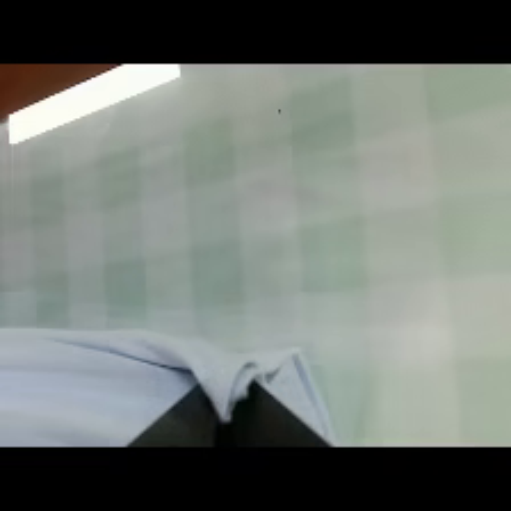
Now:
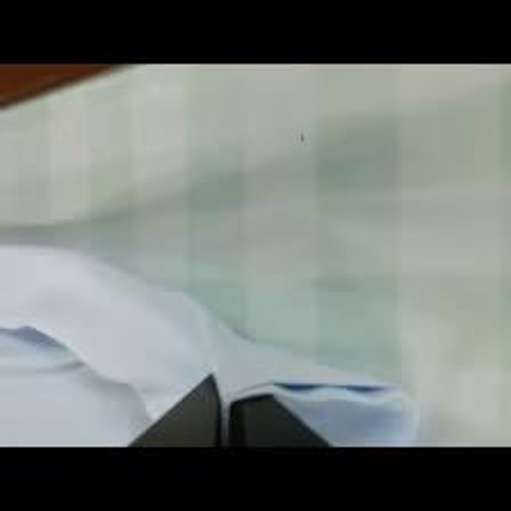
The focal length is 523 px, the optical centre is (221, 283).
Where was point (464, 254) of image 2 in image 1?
[385, 185]
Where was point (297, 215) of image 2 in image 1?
[258, 177]
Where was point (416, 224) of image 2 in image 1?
[348, 169]
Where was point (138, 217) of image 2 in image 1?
[124, 200]
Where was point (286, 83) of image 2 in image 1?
[241, 79]
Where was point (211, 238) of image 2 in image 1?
[188, 207]
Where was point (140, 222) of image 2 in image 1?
[126, 204]
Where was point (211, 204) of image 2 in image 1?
[186, 179]
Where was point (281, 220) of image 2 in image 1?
[245, 183]
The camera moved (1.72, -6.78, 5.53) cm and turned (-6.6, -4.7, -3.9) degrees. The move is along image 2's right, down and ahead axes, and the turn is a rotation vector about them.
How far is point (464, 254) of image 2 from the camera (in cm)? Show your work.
In image 1: (385, 185)
Lens distortion: small
Corrected for the turn = (385, 185) rotated by (6.6, 4.7, 3.9) degrees = (448, 131)
Disparity in y = 131 − 254 = -123 px
Pixels from centre = 131 − 283 = -152 px
Depth = (focal length × move down − pixels from centre × move ahead) ÷ disparity = (523 × (-6.78) − (-152) × 5.53) ÷ (-123) = (-3545.94 − (-840.56)) ÷ (-123) = -2705.38 ÷ (-123) = 22.0 cm
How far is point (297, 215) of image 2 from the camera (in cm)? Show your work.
In image 1: (258, 177)
Lens distortion: small
Corrected for the turn = (258, 177) rotated by (6.6, 4.7, 3.9) degrees = (313, 116)
Disparity in y = 116 − 215 = -99 px
Pixels from centre = 116 − 283 = -167 px
Depth = (focal length × move down − pixels from centre × move ahead) ÷ disparity = (523 × (-6.78) − (-167) × 5.53) ÷ (-99) = (-3545.94 − (-923.51)) ÷ (-99) = -2622.43 ÷ (-99) = 26.5 cm
